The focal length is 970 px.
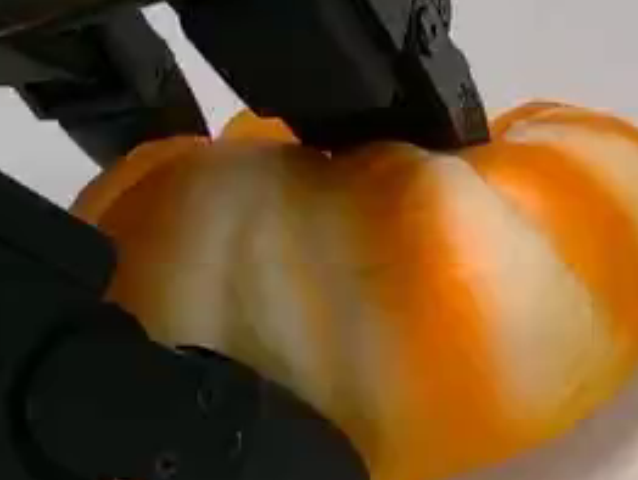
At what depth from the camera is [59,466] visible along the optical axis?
9.5 centimetres

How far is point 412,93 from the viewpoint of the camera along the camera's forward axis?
137mm

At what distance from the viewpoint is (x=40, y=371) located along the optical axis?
0.299 ft

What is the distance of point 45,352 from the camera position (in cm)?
9.2

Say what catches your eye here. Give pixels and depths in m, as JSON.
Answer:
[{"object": "bread", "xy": [427, 296], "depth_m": 0.136}]

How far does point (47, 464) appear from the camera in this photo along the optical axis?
95mm

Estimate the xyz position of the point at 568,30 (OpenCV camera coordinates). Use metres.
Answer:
(0.063, -0.053, 0.241)

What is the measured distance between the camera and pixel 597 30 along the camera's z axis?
9.34 inches

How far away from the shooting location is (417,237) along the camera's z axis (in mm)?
136

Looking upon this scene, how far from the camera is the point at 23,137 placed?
0.28 metres

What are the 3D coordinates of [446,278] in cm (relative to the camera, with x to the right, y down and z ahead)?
(1.8, 0.5, 13.6)
